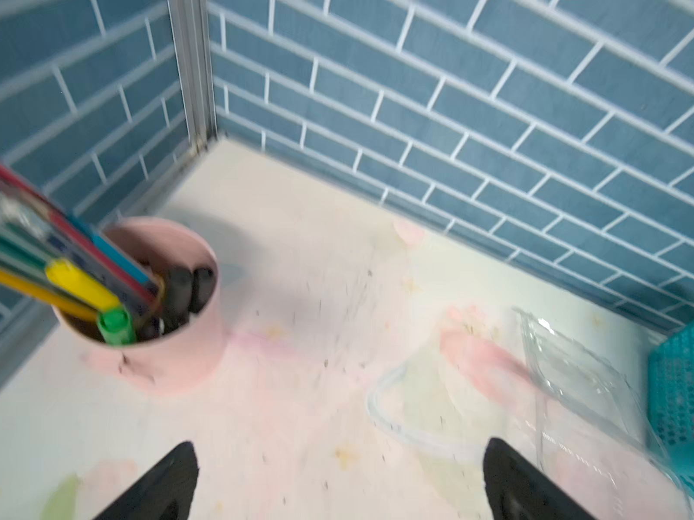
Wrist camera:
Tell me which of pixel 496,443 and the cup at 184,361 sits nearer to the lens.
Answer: Pixel 496,443.
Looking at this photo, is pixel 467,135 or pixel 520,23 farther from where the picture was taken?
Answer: Pixel 467,135.
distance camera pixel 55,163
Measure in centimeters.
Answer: About 30 centimetres.
